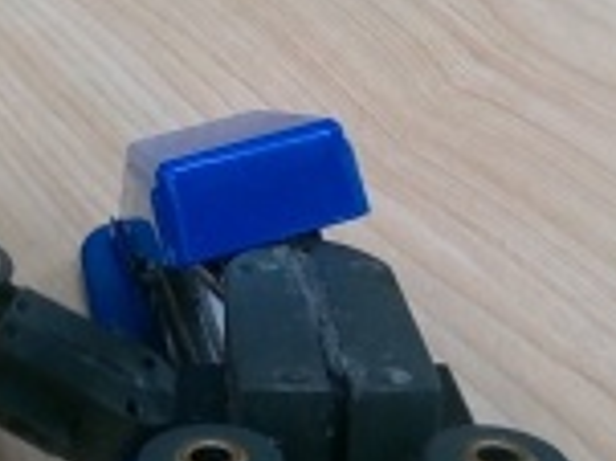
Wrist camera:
How far back from the lens is the point at <67, 332>? Roughly is fine.
approximately 6 inches
How far back from the lens is the point at <414, 222>? Roughly is fine.
approximately 10 inches
How far back from the lens is the point at <495, 434>? Roughly is fine.
approximately 3 inches
How far back from the lens is the point at <520, 324>? Roughly is fine.
approximately 9 inches
How far back from the lens is the point at <165, 279>? Roughly is fine.
approximately 8 inches
How far back from the lens is the point at <499, 328>? Roughly is fine.
approximately 9 inches
Camera-to-point at <361, 120> range? Roughly is fine.
approximately 11 inches
